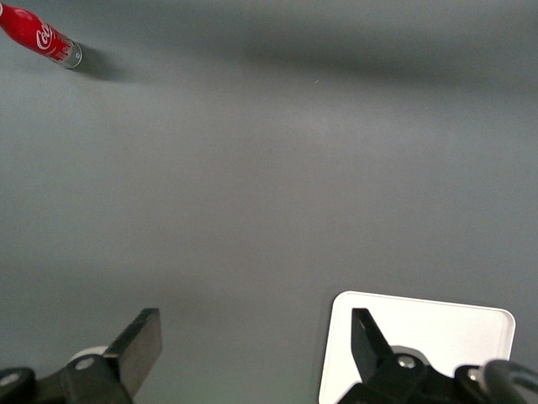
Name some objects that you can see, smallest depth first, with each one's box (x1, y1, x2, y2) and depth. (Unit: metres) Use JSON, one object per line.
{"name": "red coca-cola bottle", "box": [0, 3, 82, 68], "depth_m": 0.480}
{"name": "white tray", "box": [319, 291, 515, 404], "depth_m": 0.646}

